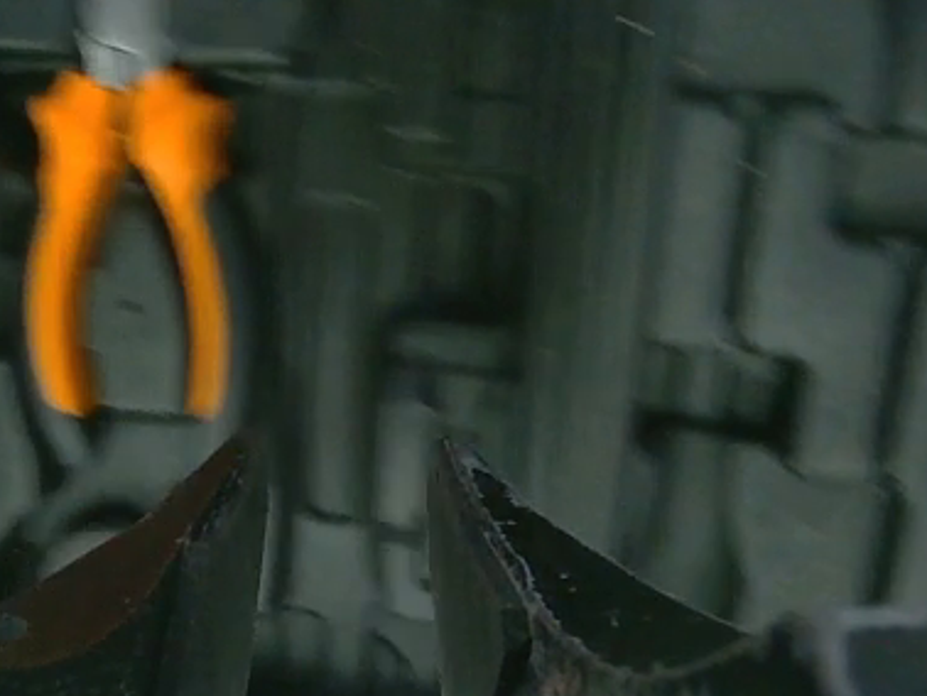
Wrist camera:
Question: How far is the pliers @ 67,229 from where the fingertips are? No need to be exact. Don't use digits.
Answer: ninety-nine millimetres

